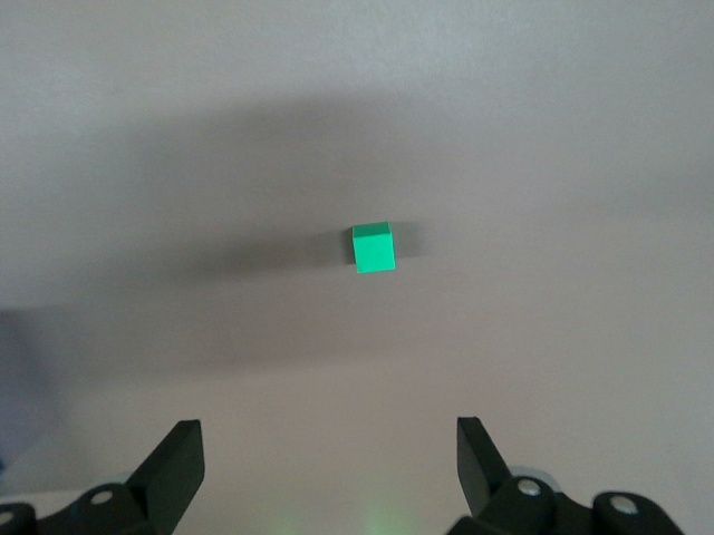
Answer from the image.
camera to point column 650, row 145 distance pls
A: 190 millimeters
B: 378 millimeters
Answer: B
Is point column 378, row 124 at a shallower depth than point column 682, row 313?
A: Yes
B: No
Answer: A
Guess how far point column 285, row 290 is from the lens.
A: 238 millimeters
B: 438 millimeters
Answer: B
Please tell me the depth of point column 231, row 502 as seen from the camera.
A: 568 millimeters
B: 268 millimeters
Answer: A
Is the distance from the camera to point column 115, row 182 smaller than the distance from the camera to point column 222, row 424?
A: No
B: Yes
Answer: B
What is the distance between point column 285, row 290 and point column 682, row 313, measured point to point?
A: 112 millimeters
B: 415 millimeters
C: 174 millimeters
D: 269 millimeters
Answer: B
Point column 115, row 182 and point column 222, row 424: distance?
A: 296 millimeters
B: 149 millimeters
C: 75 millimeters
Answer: A
